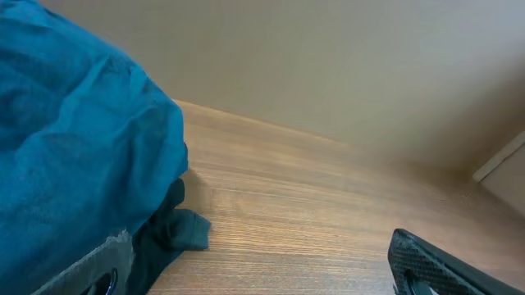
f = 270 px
Cropping away the half of the image without the part of the black cloth @ x=172, y=233, which half would be kept, right or left? Answer: Left.
Which half of the picture would contain the part of the dark blue garment @ x=93, y=155, right or left, after a flip that keeps the left and right edges where they are? Answer: Left.
Should a rope on the dark blue garment @ x=93, y=155 be pulled rightwards to centre it in the frame? Answer: Yes.
